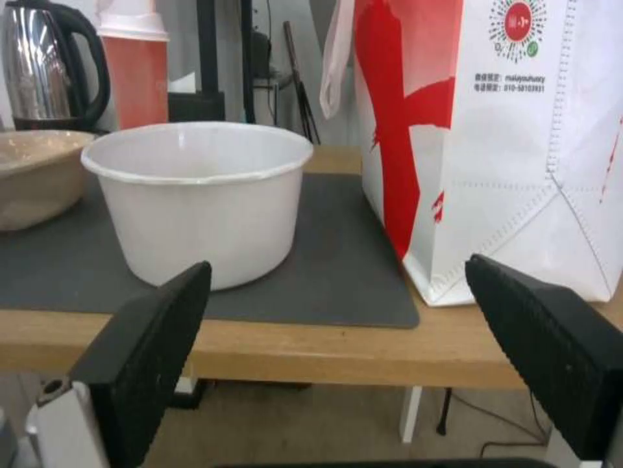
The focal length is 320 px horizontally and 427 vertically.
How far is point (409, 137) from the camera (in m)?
0.297
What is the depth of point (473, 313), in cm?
30.2
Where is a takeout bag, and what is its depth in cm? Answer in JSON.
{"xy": [490, 99], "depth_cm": 26.0}
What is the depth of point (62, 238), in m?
0.374
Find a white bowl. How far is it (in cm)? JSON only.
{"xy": [198, 190], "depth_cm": 25.5}
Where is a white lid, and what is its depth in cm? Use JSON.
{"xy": [128, 26], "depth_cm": 40.1}
